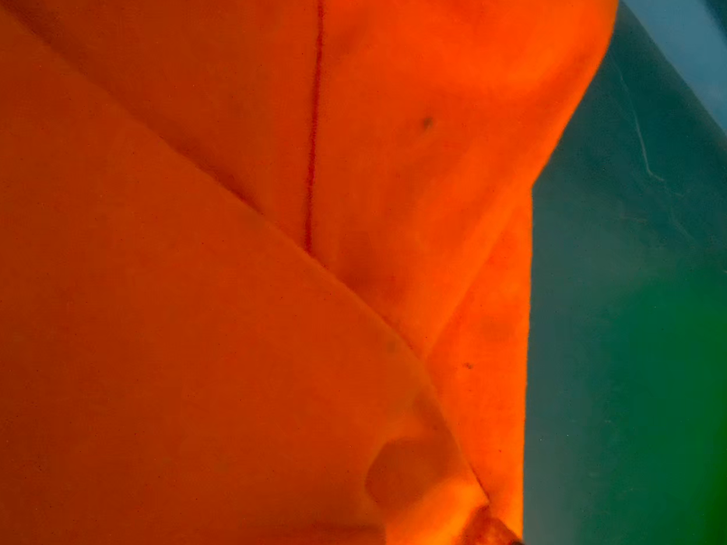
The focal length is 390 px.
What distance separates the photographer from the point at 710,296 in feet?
0.63

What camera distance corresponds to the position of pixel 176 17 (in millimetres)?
80

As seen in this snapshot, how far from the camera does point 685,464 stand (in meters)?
0.18

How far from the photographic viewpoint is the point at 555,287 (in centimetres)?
13.1

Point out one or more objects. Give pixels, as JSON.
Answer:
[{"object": "shirt", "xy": [168, 313]}]

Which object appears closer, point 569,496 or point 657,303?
point 569,496

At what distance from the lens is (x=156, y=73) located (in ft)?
0.26

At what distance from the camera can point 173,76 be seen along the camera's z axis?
0.08 meters

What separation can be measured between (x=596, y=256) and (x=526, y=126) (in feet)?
0.25

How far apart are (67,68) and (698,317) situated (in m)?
0.26

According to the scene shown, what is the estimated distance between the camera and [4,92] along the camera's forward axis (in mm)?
73

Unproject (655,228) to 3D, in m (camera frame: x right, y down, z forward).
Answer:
(0.132, -0.019, 0.161)

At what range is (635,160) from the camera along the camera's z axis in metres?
0.15

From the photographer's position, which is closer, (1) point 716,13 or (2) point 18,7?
(2) point 18,7

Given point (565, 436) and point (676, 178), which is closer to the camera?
point (565, 436)

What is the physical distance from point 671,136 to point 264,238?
0.617ft

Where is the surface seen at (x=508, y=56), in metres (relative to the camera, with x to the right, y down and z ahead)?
(0.035, -0.047, 0.092)
